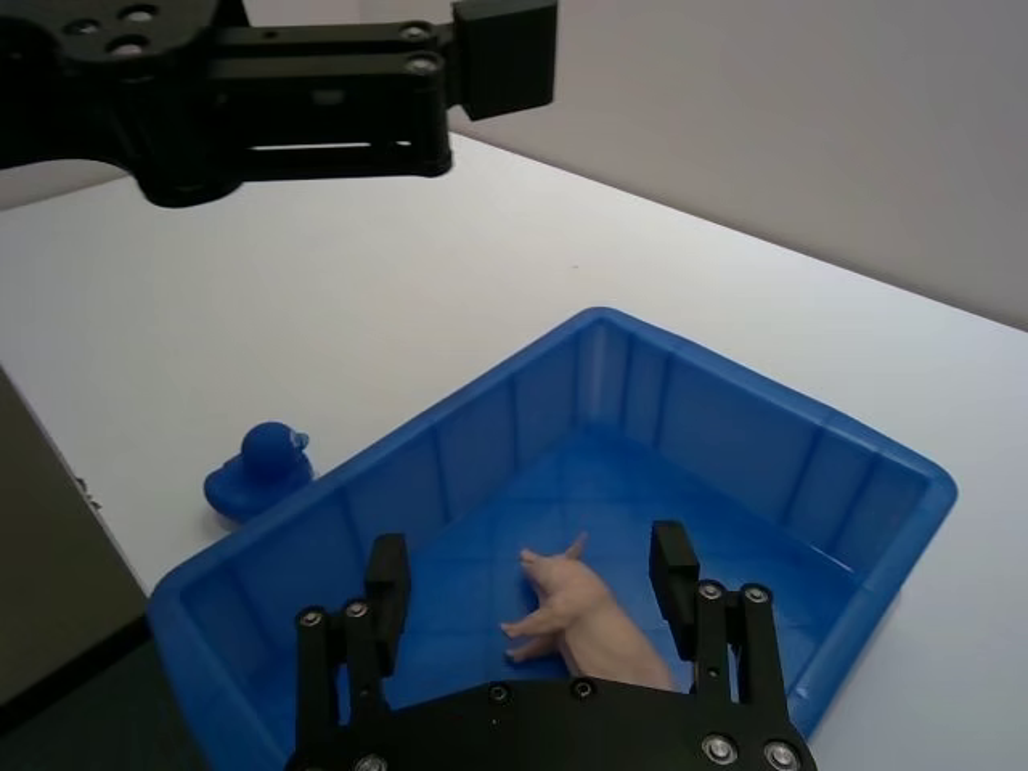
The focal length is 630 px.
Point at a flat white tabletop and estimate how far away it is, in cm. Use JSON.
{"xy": [323, 322], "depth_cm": 45.6}
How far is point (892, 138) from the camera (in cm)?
42.9
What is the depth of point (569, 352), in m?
0.321
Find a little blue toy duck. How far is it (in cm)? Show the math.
Pixel: (259, 469)
Endpoints: (209, 502), (307, 437)
Apparent size = sqrt((307 - 209)^2 + (502 - 437)^2) = 118 px
Real size: about 5.6 cm
Distance from the camera = focal length * real size / apparent size = 630 * 5.6 / 118 = 29.9 cm
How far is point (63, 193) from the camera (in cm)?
62.1
